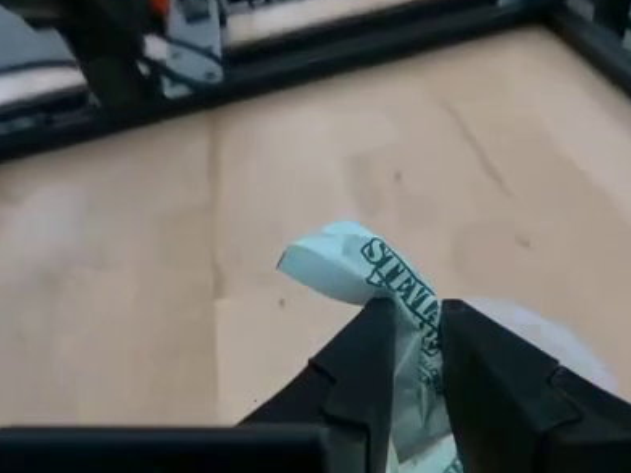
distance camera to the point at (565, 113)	33.5 centimetres
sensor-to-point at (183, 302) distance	29.6 centimetres
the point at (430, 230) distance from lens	29.2 centimetres
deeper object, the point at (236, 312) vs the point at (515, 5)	The point at (515, 5)
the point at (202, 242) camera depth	32.5 centimetres
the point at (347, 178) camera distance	33.8 centimetres
